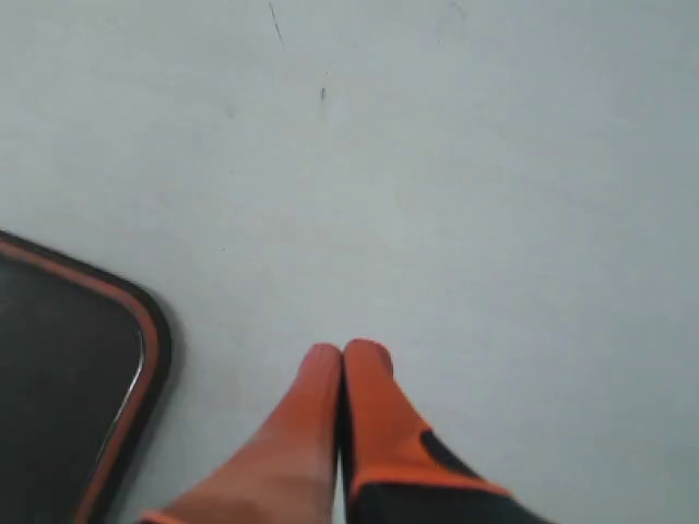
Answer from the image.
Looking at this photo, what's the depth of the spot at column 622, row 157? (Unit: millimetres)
364 mm

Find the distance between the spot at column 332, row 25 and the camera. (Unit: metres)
0.347 m

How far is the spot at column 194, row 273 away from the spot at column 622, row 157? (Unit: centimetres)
28.5 cm

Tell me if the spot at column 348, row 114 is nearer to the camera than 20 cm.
no

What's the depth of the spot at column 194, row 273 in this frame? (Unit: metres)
0.295 m

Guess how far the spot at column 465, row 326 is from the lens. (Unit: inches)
12.4 in

